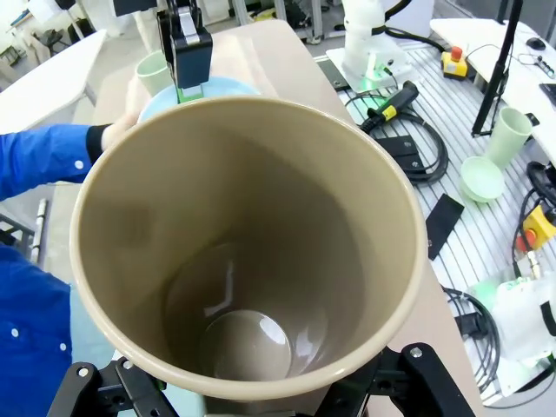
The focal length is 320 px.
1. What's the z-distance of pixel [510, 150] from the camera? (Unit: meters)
Approx. 0.542 meters
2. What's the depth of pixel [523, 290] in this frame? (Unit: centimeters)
Approx. 40.6 centimeters
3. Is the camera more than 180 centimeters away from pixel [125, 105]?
Nope
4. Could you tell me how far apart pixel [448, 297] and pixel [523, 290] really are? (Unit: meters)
Approx. 0.150 meters
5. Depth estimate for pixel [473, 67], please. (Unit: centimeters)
Approx. 77.3 centimeters
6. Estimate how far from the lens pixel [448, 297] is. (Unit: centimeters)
Approx. 51.8 centimeters
